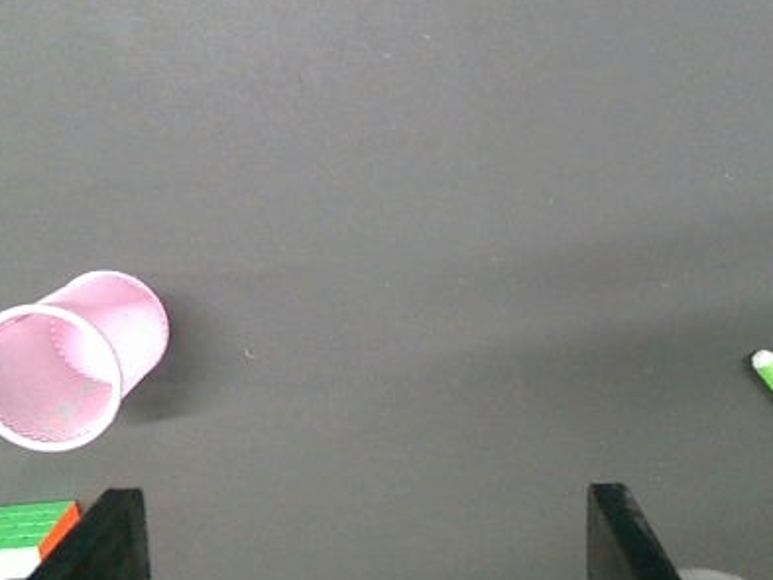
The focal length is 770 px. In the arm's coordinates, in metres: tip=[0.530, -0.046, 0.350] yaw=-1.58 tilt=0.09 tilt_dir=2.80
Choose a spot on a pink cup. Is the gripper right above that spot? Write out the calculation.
Pink cup: at (54, 366)
Spot straight below the gripper: (418, 248)
Offset right in the image ≈ -0.242 m
Offset up in the image ≈ -0.072 m
Image right, in the arm's axes = (cos(yaw), sin(yaw)) = (cos(-1.58), sin(-1.58)) = (-0.009, -1.000)
Image up, in the arm's axes = (-sin(yaw), cos(yaw)) = (1.000, -0.009)
Move = offset right × image right + offset up × image up = -0.242 × (-0.009, -1.000) + (-0.072) × (1.000, -0.009) = (-0.070, 0.243) m
New position = tip + move = (0.530, -0.046) + (-0.070, 0.243) = (0.460, 0.197) m
Distance to move = √((-0.070)² + 0.243²) = 0.253 m
Lined up (within 0.02 m)? 0.253 ≥ 0.02, so no
